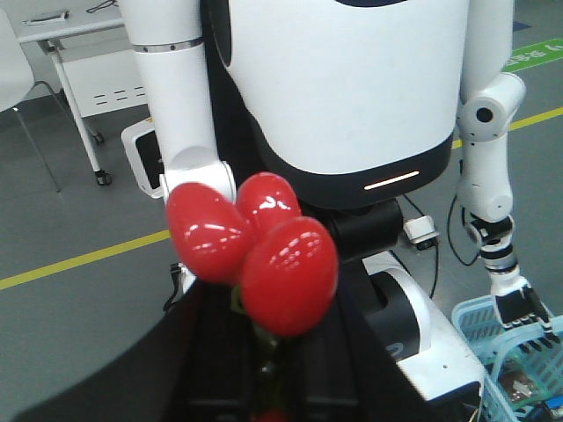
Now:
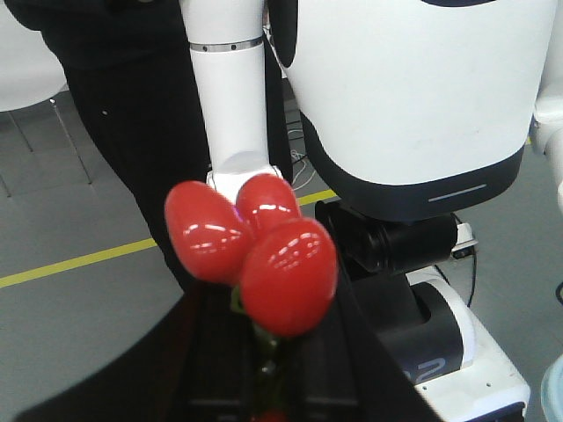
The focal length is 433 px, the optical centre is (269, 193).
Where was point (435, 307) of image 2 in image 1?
[392, 294]
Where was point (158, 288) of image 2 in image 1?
[129, 293]
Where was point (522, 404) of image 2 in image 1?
[478, 384]
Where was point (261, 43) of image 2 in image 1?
[201, 43]
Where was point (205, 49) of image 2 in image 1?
[146, 50]
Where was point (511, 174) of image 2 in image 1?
[443, 161]
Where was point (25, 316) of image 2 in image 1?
out of view
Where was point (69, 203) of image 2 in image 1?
[37, 212]
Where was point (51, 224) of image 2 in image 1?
[19, 234]
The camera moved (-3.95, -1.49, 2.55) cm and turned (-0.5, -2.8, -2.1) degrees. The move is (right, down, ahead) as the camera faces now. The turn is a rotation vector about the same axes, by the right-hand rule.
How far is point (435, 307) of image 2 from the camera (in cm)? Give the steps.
Match in image 1: (392, 294)
Lens distortion: small
Corrected for the turn = (392, 294) rotated by (0.5, 2.8, 2.1) degrees = (411, 296)
Parallax in x = 411 - 435 = -24 px
Pixels from centre = 411 - 269 = 142 px
Depth = (focal length × move right - pixels from centre × move ahead) / parallax = (433 × (-3.95) - 142 × 2.55) / (-24) = (-1710.35 - 362.1) / (-24) = -2072.45 / (-24) = 86.4 cm
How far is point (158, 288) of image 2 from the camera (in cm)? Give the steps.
Match in image 1: (129, 293)
Lens distortion: small
Corrected for the turn = (129, 293) rotated by (0.5, 2.8, 2.1) degrees = (149, 283)
Parallax in x = 149 - 158 = -9 px, too small to triangulate
Depth by eye ≈ 159.5 cm
